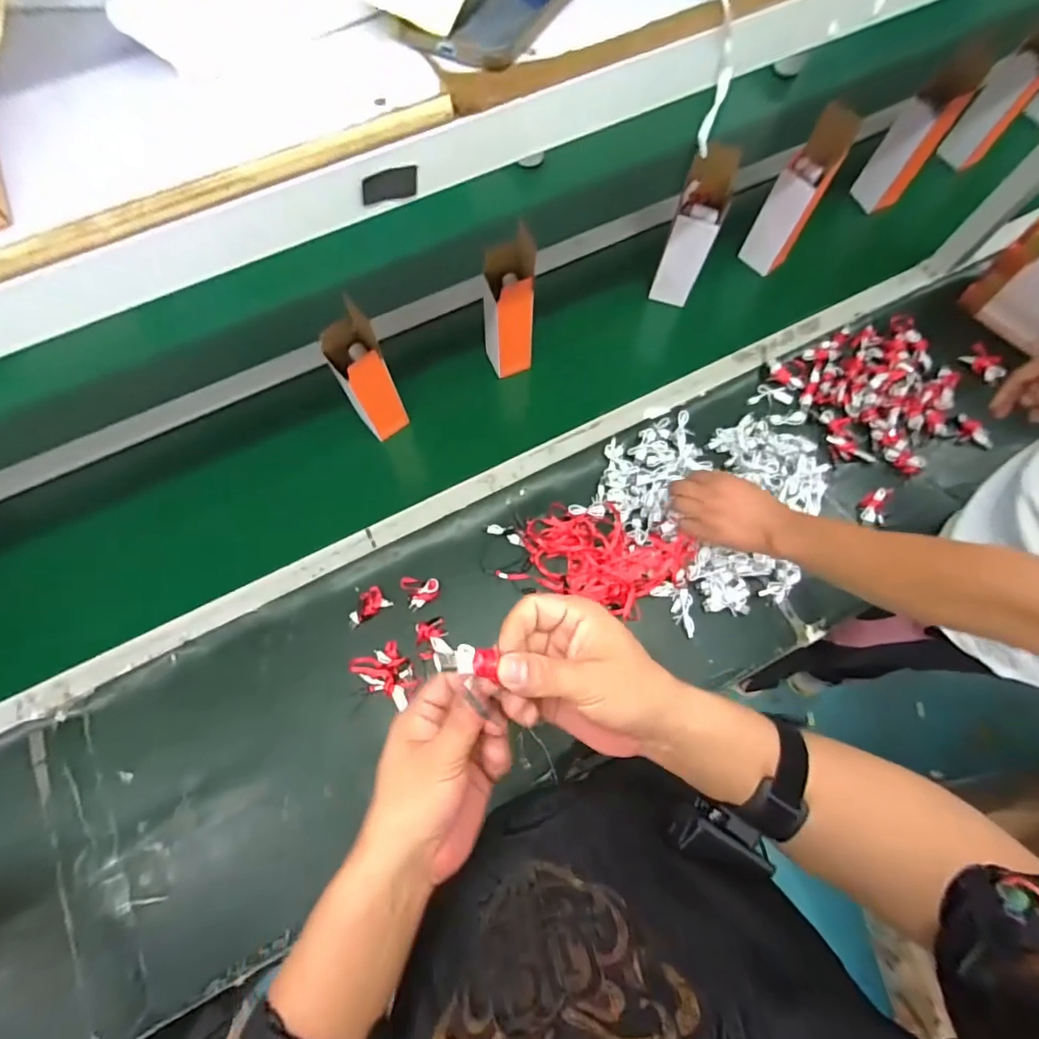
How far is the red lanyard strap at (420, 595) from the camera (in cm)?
75.0
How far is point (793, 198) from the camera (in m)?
0.82
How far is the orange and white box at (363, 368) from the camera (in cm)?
73.5
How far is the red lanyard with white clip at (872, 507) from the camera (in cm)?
79.4
